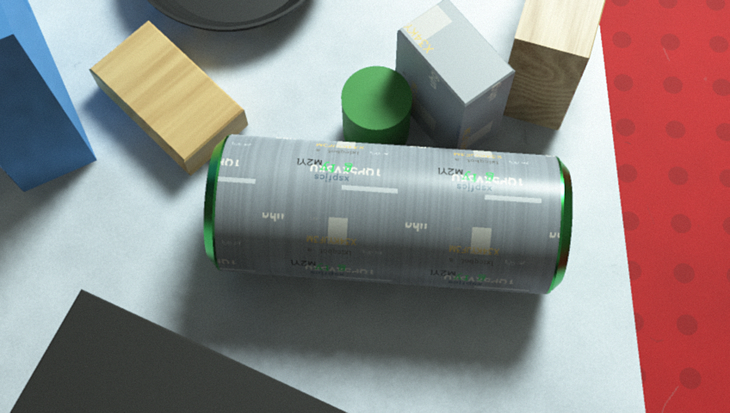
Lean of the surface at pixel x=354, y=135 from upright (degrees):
0
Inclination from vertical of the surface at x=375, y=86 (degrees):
90
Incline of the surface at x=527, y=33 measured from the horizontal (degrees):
0
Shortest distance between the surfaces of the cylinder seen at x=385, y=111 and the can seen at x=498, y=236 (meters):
0.007
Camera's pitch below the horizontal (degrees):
70
